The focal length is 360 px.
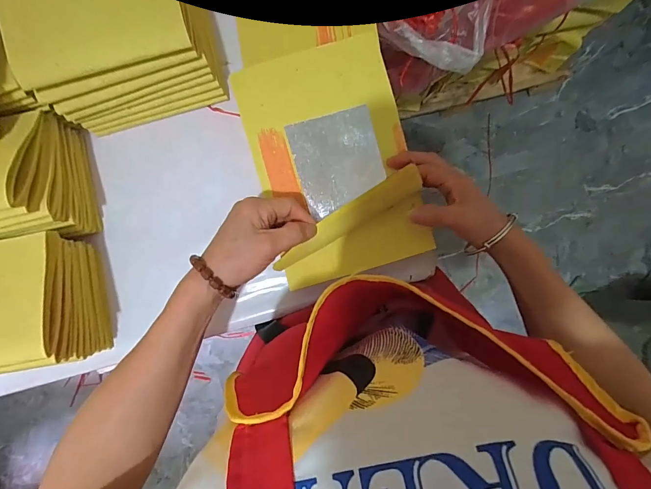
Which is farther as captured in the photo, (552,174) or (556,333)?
(552,174)

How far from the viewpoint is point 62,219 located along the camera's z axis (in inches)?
13.90

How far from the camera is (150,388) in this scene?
0.911 ft

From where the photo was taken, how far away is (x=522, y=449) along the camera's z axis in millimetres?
132

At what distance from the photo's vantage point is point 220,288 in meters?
0.288

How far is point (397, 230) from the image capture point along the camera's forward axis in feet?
1.195

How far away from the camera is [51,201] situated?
34.2cm

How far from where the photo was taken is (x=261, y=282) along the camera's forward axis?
420 millimetres

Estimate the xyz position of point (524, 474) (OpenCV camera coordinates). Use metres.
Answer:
(0.071, 0.081, 0.127)

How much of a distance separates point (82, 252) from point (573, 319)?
0.481 m

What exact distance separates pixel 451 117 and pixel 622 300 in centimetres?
84.3

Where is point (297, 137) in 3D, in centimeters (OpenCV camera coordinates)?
(-2.9, -11.0, 36.8)

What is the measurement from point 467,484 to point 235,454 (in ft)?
0.295

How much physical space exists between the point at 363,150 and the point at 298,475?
305 mm

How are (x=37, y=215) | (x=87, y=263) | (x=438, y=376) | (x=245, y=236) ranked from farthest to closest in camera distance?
(x=87, y=263) → (x=37, y=215) → (x=245, y=236) → (x=438, y=376)

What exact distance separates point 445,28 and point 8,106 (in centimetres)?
52.4

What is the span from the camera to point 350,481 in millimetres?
135

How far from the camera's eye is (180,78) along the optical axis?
1.215 feet

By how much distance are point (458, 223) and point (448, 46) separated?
0.258 metres

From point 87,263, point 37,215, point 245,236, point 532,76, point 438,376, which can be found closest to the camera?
point 438,376

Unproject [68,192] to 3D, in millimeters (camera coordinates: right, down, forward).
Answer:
(-265, -54, 368)

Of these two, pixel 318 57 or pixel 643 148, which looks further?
pixel 643 148

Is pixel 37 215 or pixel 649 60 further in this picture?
pixel 649 60
